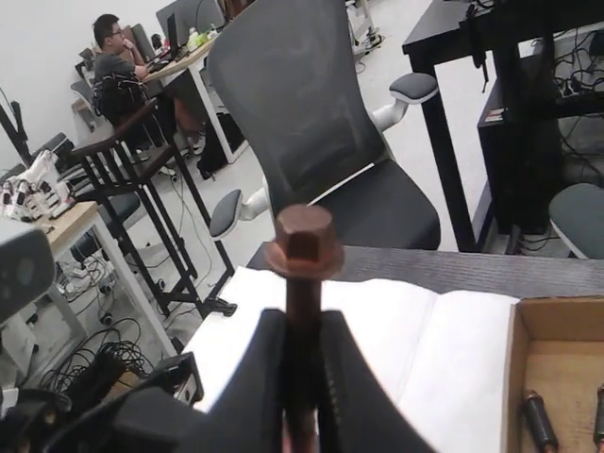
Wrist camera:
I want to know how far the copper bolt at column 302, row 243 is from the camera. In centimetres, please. 10.3 cm.
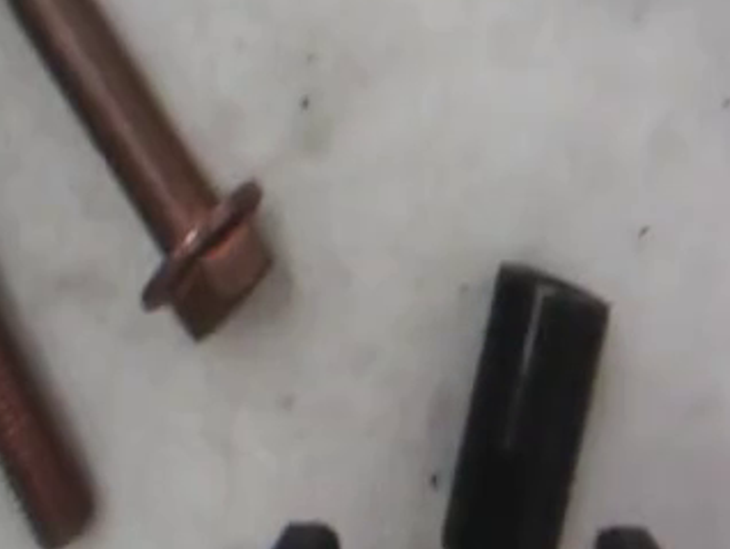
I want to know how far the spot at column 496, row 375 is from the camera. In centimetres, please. 15.2 cm.
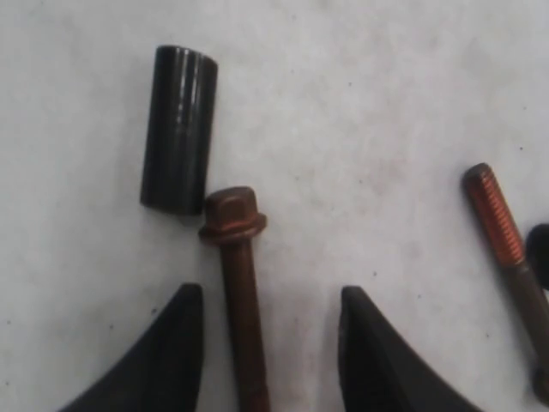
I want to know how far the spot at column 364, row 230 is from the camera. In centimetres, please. 13.3 cm.
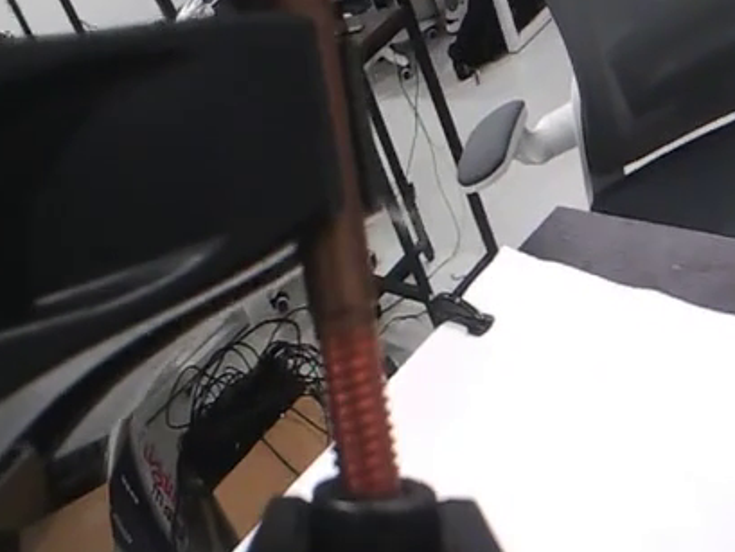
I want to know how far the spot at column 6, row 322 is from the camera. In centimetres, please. 9.9 cm.
